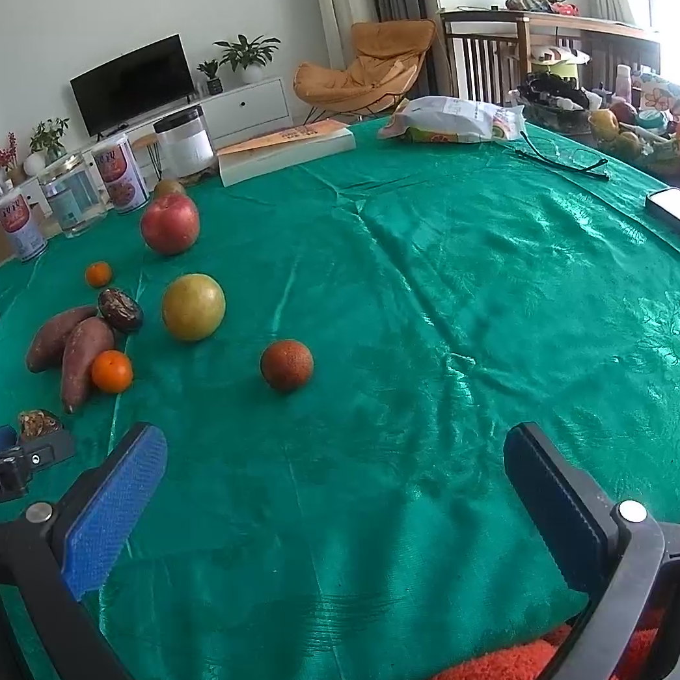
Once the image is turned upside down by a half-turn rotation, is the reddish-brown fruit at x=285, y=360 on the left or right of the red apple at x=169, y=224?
left
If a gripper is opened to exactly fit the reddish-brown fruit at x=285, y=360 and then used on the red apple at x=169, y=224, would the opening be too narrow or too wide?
too narrow
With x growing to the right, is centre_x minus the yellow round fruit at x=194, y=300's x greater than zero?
yes
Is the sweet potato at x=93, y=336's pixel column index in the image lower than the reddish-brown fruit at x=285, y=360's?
yes
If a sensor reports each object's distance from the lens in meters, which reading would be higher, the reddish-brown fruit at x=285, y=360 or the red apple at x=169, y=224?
the red apple
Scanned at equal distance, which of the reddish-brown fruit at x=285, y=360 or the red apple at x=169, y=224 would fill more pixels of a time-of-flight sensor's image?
the red apple
